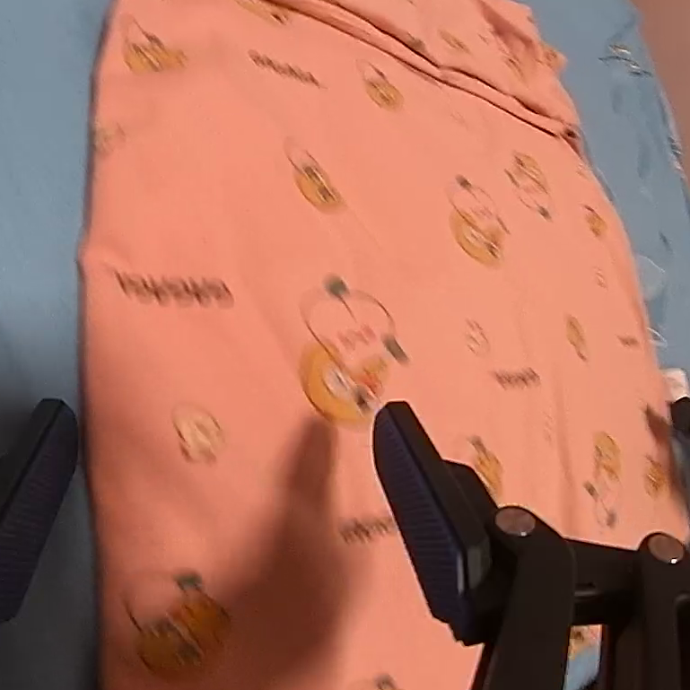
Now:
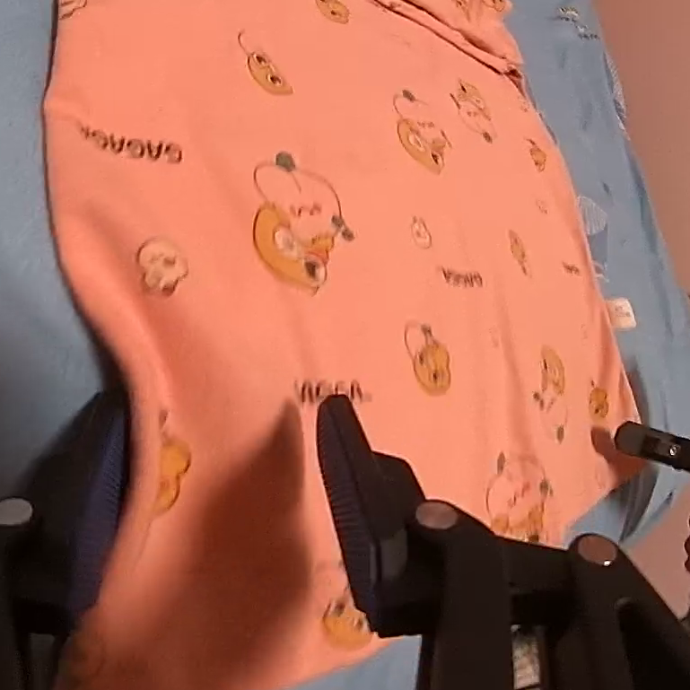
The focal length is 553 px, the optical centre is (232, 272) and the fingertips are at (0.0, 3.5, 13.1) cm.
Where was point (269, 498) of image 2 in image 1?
[304, 633]
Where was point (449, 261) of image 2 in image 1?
[503, 363]
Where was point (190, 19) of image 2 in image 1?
[233, 133]
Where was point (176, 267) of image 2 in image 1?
[217, 433]
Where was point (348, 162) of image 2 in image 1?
[401, 274]
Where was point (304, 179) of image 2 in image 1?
[355, 303]
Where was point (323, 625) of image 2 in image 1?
out of view
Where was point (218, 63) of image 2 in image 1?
[264, 180]
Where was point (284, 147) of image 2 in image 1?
[334, 269]
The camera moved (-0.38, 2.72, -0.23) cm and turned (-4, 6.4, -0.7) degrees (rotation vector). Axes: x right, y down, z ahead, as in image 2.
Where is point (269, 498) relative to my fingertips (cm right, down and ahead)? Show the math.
Match in image 1: (304, 633)
Lens distortion: too large to triangulate
Depth by eye ≈ 12.1 cm
Right of the camera ≈ 0.8 cm
Down from the camera ≈ 5.3 cm
Offset = (right, down, depth) - fingertips = (0.8, 5.3, 12.1) - (0.0, 3.5, 13.1) = (0.8, 1.8, -1.0) cm
If I closed now, would that point be between the fingertips? maybe
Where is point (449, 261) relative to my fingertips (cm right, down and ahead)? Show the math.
Match in image 1: (503, 363)
Lens distortion: too large to triangulate
Depth by eye ≈ 21.0 cm
Right of the camera ≈ 8.7 cm
Down from the camera ≈ -0.5 cm
Offset = (right, down, depth) - fingertips = (8.7, -0.5, 21.0) - (0.0, 3.5, 13.1) = (8.7, -4.0, 7.9) cm
If I closed now, would that point be between the fingertips? no
